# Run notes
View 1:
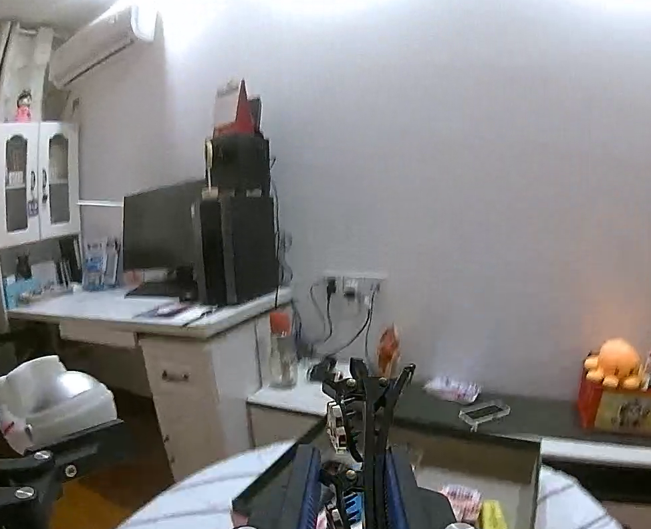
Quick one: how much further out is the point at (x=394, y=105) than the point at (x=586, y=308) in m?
0.19 m
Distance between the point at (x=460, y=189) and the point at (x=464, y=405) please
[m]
0.70 m
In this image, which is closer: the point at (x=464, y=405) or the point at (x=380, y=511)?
the point at (x=380, y=511)
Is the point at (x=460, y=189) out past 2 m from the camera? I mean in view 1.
nope
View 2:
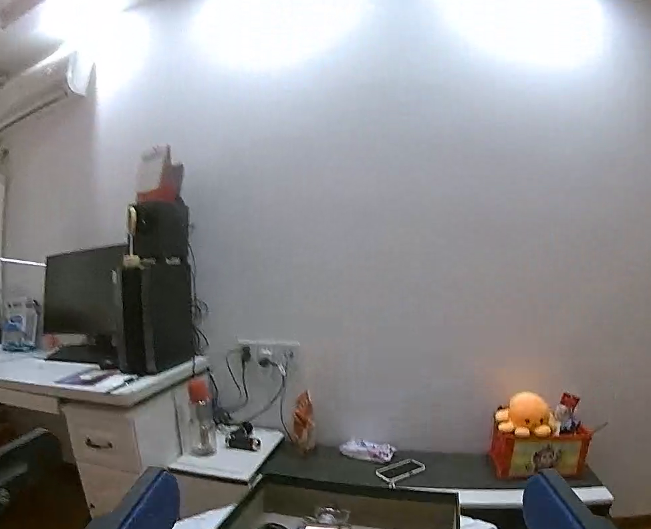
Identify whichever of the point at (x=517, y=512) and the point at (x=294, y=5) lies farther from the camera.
the point at (x=294, y=5)
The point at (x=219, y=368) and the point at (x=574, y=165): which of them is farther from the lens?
the point at (x=219, y=368)
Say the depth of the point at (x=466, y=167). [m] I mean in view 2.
1.37 m
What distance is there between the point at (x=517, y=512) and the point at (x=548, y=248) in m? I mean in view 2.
0.89 m
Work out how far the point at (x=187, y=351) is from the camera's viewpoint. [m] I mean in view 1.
1.15 m
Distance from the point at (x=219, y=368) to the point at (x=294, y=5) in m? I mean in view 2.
1.55 m
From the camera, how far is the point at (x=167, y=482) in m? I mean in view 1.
1.42 m
